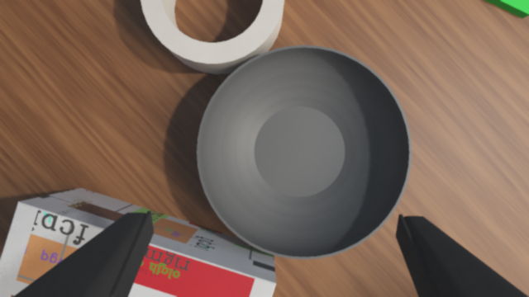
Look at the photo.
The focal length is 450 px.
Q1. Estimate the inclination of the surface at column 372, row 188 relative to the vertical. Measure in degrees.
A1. about 46 deg

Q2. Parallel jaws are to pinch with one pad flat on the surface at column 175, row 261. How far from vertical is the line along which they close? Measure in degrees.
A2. about 0 deg

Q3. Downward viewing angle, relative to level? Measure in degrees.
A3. about 90 deg

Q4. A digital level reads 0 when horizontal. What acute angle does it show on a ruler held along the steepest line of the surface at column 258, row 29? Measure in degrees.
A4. about 0 deg

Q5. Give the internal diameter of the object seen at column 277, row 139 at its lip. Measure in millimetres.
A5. about 153 millimetres

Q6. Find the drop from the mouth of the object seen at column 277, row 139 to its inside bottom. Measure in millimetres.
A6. about 48 millimetres

